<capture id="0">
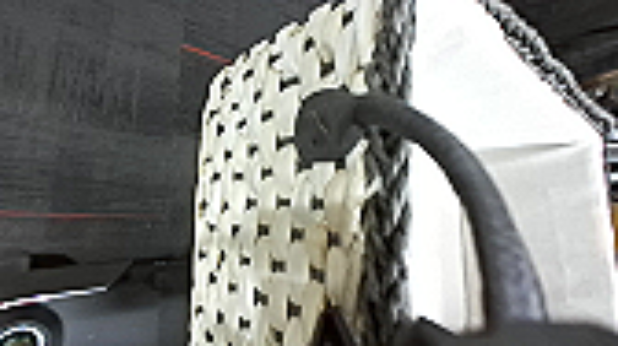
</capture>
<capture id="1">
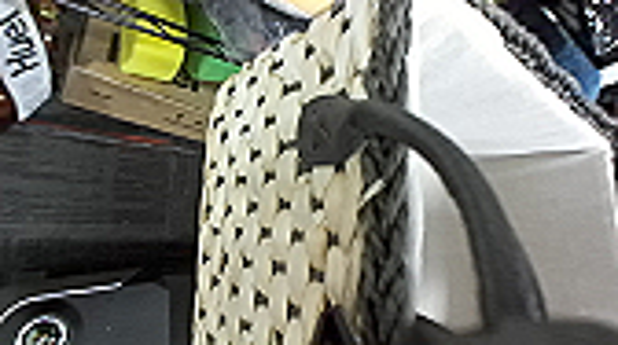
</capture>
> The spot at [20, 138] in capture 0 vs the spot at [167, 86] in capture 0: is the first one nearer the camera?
Yes.
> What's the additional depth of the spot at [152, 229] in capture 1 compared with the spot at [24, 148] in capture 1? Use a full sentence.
The spot at [152, 229] in capture 1 is farther from the camera than the spot at [24, 148] in capture 1 by 156 mm.
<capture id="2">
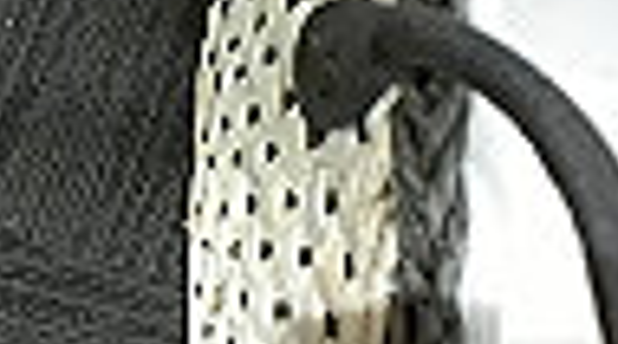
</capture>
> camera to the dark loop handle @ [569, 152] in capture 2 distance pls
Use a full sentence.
Relative to the camera, the dark loop handle @ [569, 152] in capture 2 sits at a depth of 96 mm.
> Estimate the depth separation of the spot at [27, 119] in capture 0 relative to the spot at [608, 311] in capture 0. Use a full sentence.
Seen from the camera, the spot at [27, 119] in capture 0 lies further off than the spot at [608, 311] in capture 0 by about 235 mm.
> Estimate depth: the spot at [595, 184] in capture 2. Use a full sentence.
The z-distance from the camera to the spot at [595, 184] in capture 2 is 96 mm.
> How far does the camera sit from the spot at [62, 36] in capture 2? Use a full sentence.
From the lens, the spot at [62, 36] in capture 2 is about 243 mm away.
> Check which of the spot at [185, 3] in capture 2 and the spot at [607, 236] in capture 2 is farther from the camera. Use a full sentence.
Between the spot at [185, 3] in capture 2 and the spot at [607, 236] in capture 2, the more distant from the lens is the spot at [185, 3] in capture 2.
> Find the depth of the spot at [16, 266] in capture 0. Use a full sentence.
The camera depth at the spot at [16, 266] in capture 0 is 625 mm.
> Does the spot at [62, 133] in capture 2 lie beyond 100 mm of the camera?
Yes.
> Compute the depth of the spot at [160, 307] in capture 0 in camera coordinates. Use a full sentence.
The spot at [160, 307] in capture 0 appears at a camera distance of 562 mm.
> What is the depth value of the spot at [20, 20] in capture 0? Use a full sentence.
From where the picture was taken, the spot at [20, 20] in capture 0 is about 639 mm away.
